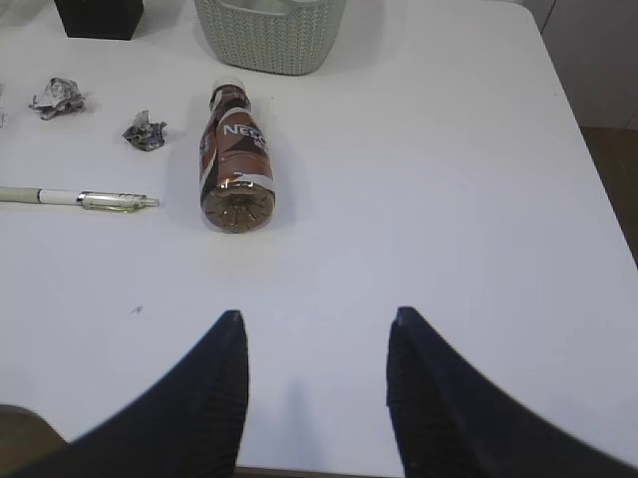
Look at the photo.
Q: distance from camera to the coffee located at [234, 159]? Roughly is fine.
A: 37cm.
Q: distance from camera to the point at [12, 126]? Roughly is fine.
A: 47cm.
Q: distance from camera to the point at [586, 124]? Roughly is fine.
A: 165cm.
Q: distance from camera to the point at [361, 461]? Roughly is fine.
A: 30cm.
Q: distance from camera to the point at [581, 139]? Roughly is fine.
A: 50cm.
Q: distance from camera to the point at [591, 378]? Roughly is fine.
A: 34cm.
